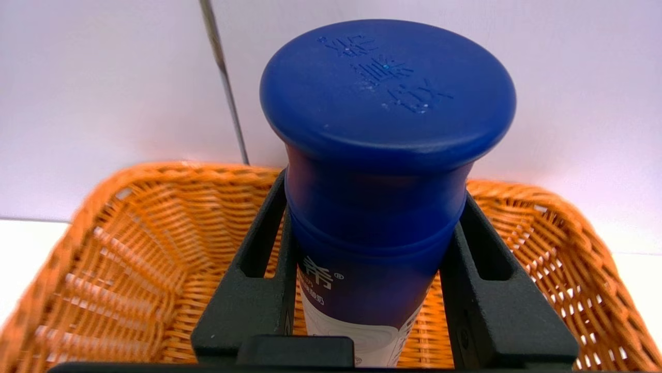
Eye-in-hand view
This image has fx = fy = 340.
Question: Determine whether pixel (277,118) is positioned at a distance of less than 10 cm from the camera. Yes or no?
Answer: yes

Question: What is the distance between the camera and pixel (93,233)? Use cm.
Answer: 19.0

Question: Pixel (143,81) vs pixel (164,180): is the first one farther from the camera? Yes or no?
Answer: no

Question: Pixel (93,233) is how far from pixel (540,114)? Use cm.
Answer: 26.0

Question: Work out which of pixel (104,27) and pixel (540,114) is closer to the camera.
Answer: pixel (104,27)

Question: How far is pixel (540,114) from where the picture was taken? Use cm.
Answer: 18.5

